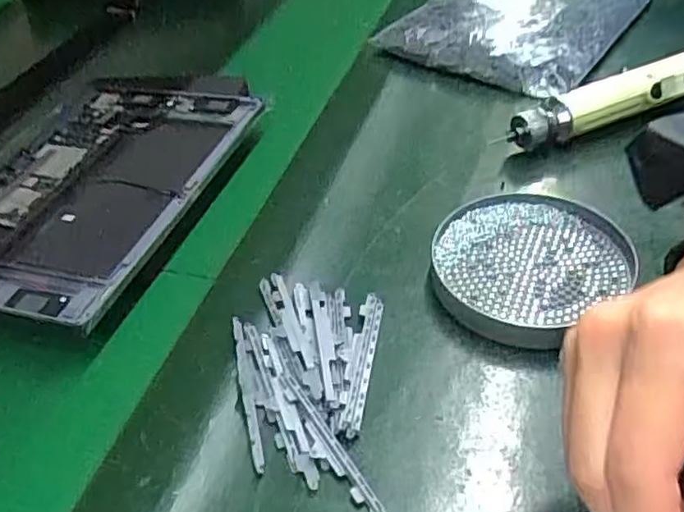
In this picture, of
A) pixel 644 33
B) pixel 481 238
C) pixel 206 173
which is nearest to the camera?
pixel 481 238

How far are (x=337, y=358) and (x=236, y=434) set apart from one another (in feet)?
0.220

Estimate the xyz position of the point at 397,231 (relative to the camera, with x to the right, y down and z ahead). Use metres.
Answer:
(0.036, -0.016, 0.427)

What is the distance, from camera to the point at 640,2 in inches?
26.32

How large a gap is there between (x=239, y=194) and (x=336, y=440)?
21.8 cm

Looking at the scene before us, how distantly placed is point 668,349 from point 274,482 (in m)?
0.187

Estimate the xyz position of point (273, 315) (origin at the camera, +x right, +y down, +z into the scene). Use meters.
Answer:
(-0.040, 0.034, 0.371)

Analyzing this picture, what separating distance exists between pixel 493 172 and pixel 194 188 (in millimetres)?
215

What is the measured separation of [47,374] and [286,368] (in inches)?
5.59

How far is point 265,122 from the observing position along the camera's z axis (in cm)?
50.8

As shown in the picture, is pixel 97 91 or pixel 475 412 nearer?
pixel 475 412

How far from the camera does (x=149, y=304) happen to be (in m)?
0.398

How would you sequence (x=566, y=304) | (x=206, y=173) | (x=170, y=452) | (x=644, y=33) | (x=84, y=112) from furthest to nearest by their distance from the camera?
(x=644, y=33) → (x=84, y=112) → (x=206, y=173) → (x=566, y=304) → (x=170, y=452)

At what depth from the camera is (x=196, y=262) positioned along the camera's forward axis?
421mm

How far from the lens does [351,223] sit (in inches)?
17.12

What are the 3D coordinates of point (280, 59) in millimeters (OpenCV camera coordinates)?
(-120, -383, 1274)

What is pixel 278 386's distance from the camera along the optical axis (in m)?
0.335

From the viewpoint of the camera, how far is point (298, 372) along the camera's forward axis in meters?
0.339

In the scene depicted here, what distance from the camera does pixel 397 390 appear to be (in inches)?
13.20

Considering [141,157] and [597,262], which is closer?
[597,262]

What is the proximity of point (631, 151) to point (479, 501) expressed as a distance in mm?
166

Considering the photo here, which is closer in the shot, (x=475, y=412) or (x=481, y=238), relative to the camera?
(x=475, y=412)

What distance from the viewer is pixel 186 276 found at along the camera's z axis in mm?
413
